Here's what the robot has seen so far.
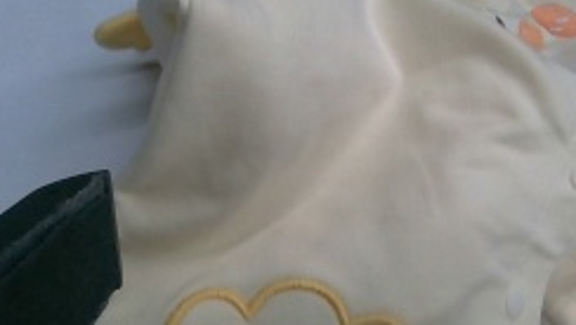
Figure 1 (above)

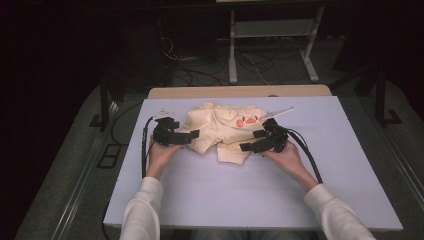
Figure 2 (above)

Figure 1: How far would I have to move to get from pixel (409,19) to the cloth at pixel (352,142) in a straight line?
Roughly 4.6cm

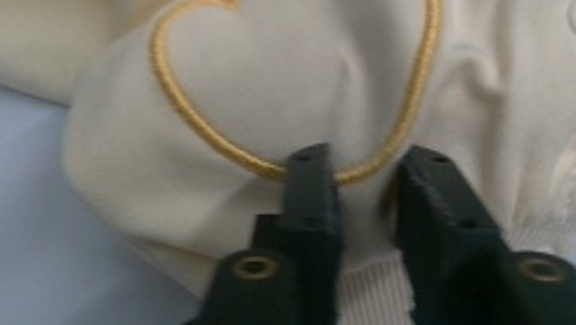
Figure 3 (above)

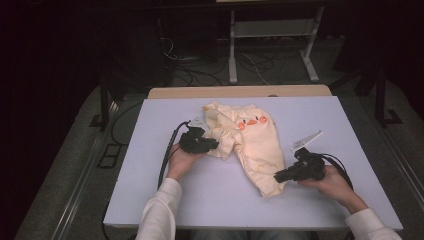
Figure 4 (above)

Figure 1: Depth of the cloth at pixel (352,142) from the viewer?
Roughly 15.0cm

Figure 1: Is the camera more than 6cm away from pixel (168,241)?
Yes

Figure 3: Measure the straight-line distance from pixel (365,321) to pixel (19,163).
Roughly 10.2cm

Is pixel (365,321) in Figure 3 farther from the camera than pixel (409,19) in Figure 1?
No

